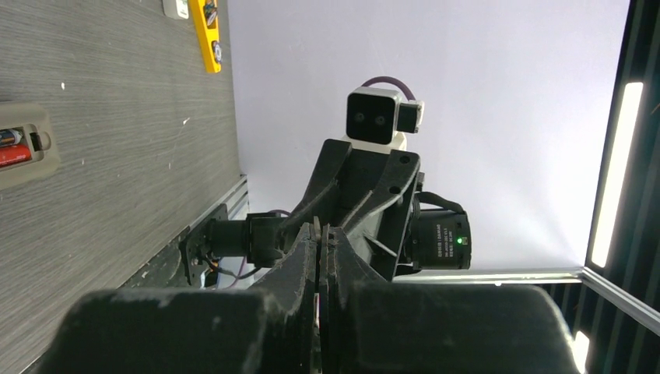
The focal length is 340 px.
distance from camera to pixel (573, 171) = 85.9 centimetres
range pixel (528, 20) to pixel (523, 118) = 22.2 centimetres
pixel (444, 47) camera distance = 78.1 centimetres
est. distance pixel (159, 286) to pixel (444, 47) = 75.2 centimetres
